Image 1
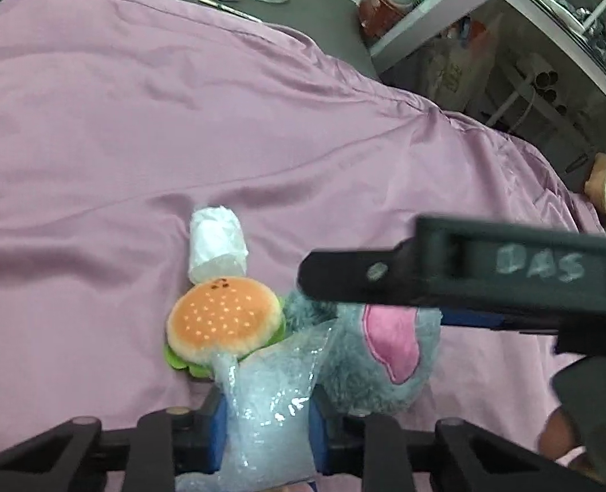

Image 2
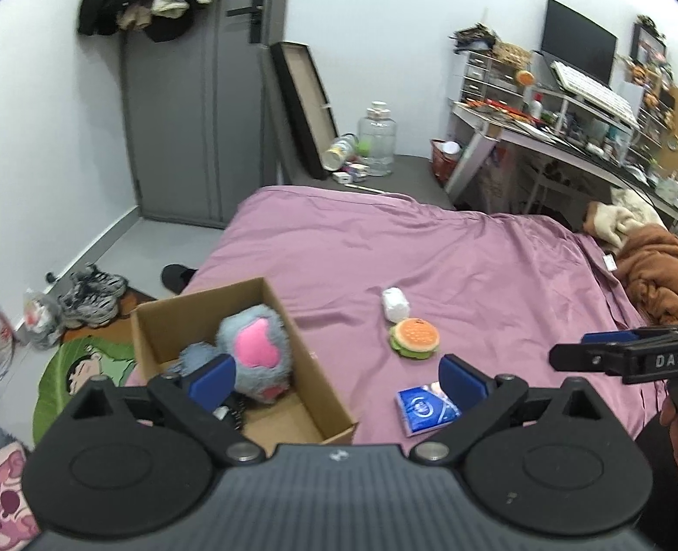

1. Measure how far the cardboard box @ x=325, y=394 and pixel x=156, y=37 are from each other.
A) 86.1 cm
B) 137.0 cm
B
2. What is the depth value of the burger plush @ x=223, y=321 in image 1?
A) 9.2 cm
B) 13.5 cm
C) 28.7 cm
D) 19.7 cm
D
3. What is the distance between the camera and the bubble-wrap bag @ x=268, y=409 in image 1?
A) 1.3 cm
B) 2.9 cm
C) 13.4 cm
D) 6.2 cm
C
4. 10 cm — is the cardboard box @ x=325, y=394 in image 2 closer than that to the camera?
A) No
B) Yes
A
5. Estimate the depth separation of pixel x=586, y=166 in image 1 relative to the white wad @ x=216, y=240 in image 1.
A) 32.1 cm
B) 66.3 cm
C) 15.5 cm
B
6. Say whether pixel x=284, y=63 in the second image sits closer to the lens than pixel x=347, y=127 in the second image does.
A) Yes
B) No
A
